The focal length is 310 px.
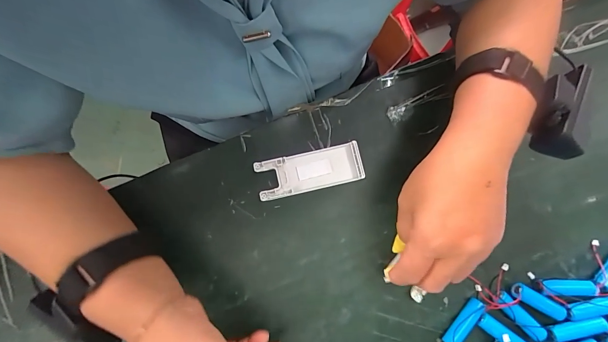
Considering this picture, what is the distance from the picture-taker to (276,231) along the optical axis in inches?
12.34

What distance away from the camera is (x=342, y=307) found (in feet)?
1.00

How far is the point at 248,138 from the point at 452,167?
7.79 inches

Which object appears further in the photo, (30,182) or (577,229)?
(577,229)

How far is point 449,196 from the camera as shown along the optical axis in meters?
0.23

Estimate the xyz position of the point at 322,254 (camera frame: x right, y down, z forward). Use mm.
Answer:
(18, 82, 309)

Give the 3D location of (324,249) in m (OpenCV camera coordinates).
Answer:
(0.020, 0.078, 0.309)

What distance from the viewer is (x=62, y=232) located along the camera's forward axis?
8.94 inches

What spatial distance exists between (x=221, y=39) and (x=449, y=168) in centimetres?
21.2

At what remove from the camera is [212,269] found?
1.015 ft

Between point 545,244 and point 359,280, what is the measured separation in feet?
0.62

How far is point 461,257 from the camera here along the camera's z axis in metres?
0.23

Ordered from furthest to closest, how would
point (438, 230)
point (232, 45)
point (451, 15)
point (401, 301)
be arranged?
point (451, 15), point (401, 301), point (232, 45), point (438, 230)

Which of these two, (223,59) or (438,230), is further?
(223,59)

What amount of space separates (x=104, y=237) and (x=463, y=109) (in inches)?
11.69

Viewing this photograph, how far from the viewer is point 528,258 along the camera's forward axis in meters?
0.31

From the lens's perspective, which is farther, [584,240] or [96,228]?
[584,240]

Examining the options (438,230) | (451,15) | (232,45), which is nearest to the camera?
(438,230)

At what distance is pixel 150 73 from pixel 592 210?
1.445 ft

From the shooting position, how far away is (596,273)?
0.30m

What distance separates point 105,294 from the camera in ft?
0.69

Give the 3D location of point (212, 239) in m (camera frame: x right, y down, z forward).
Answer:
(-0.092, 0.069, 0.314)

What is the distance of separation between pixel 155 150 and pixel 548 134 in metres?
1.08
